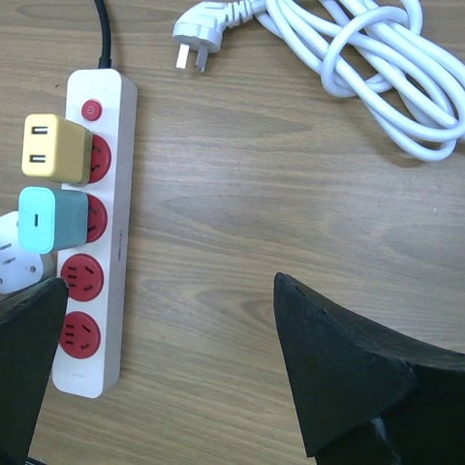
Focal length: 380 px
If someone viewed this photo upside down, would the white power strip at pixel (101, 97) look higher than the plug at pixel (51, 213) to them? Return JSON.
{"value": "no"}

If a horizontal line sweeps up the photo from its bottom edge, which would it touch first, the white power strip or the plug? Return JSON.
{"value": "the plug"}

